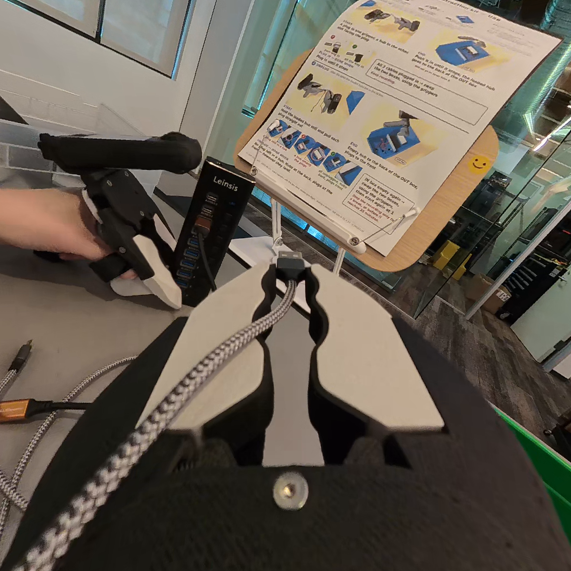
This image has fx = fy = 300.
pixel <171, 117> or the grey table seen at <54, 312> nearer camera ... The grey table seen at <54, 312>.
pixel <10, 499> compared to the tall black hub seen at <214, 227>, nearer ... Pixel <10, 499>.
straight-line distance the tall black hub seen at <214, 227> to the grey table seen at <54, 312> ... 16.1 cm.
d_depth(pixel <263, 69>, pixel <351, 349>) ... 373.5 cm.
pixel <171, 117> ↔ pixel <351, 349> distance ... 383.8 cm.
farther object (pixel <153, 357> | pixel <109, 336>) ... Pixel <109, 336>.
